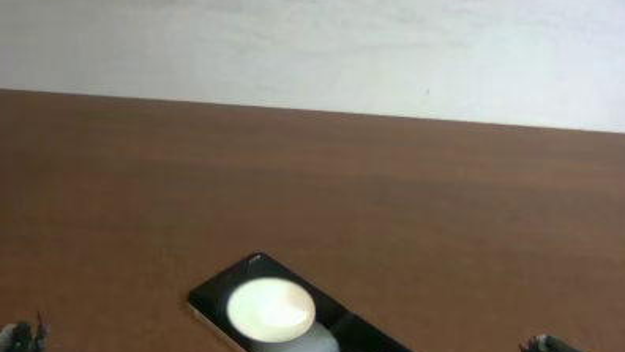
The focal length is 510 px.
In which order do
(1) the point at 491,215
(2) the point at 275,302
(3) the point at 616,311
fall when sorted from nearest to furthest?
(2) the point at 275,302 < (3) the point at 616,311 < (1) the point at 491,215

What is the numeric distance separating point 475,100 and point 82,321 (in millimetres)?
489

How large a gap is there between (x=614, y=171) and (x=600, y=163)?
0.056 feet

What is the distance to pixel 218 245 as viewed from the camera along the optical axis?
0.391 meters

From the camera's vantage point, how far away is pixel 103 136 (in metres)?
0.533

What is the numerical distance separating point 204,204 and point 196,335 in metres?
0.148

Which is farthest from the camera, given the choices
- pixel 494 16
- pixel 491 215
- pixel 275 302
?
pixel 494 16

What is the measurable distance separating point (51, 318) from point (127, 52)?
370 mm

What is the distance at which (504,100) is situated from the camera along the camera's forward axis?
2.024ft

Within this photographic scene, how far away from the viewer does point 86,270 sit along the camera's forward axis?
354 millimetres

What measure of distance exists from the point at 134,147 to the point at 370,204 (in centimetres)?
24.6

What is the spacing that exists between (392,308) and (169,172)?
248mm

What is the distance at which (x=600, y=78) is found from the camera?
0.602 meters

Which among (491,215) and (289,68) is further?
(289,68)

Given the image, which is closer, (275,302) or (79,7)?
(275,302)

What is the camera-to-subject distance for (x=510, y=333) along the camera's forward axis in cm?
33.7

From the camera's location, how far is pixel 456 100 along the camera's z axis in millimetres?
618

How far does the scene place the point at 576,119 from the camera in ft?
2.062

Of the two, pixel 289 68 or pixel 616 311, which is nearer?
pixel 616 311

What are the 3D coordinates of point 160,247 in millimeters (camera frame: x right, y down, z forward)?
(-116, 54, 383)

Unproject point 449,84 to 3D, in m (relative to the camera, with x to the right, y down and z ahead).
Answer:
(0.159, -0.107, 0.609)

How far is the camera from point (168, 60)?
0.600 metres

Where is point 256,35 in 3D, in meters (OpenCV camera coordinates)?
(-0.065, -0.160, 0.583)
